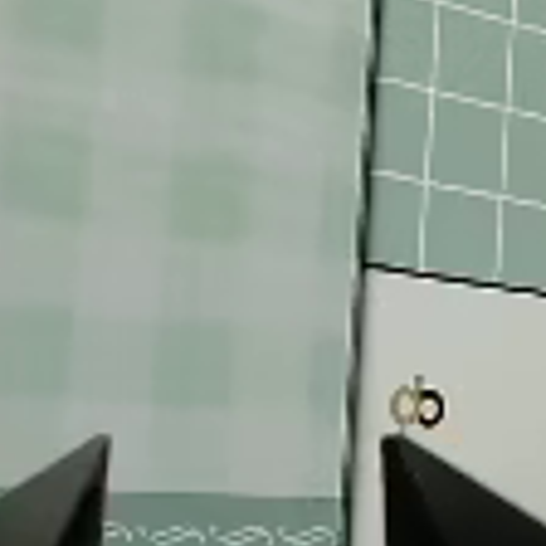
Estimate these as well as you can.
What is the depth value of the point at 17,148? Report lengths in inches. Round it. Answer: 20in.
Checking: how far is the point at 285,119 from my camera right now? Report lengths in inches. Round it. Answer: 23in.
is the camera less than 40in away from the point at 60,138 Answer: Yes.
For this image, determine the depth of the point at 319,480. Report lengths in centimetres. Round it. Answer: 57cm.
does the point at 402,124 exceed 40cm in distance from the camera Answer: Yes.
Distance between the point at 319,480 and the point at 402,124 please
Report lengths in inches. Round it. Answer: 8in.
